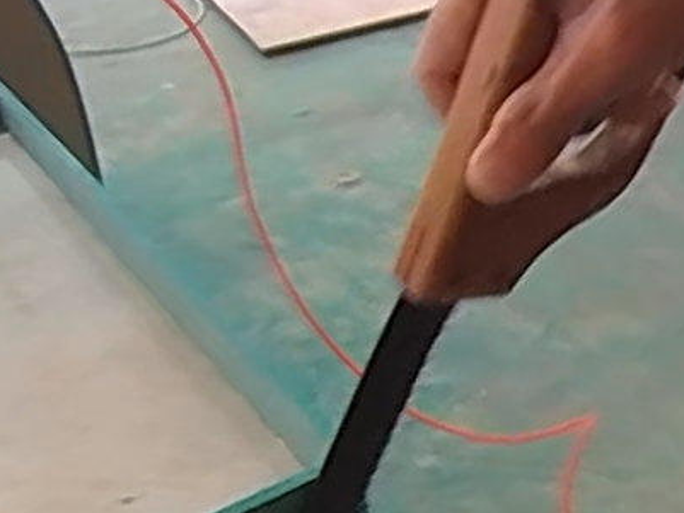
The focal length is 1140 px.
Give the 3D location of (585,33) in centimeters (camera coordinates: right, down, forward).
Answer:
(7.3, -6.7, 34.6)

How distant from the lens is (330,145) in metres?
2.550

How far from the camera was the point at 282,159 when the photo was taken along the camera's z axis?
2.465m

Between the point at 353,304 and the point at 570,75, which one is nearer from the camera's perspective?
the point at 570,75

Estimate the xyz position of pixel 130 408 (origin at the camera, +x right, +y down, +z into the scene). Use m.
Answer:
(-0.099, 0.071, 0.525)

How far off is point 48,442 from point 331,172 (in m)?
1.946

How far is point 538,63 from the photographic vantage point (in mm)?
360

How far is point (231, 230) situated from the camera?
87.57 inches

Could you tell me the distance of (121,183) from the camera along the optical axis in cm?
226.2

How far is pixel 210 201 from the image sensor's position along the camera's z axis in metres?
2.267

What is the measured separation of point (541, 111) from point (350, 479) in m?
0.168

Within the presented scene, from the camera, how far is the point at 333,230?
228.2cm

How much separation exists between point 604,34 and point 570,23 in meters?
0.015

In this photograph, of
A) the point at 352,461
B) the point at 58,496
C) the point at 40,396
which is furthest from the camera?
the point at 40,396

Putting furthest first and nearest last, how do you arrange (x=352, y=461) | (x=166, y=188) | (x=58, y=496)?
(x=166, y=188), (x=58, y=496), (x=352, y=461)

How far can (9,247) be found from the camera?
2.148 feet

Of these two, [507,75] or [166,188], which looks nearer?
[507,75]

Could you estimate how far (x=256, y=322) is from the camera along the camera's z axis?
2.002m

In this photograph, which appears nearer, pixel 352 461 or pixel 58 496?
pixel 352 461

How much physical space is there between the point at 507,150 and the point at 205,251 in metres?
1.854

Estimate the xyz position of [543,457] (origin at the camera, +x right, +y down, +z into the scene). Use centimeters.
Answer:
(27.5, 27.6, 157.9)

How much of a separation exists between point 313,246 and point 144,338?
1.669m

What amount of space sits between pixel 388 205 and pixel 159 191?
47.1 centimetres
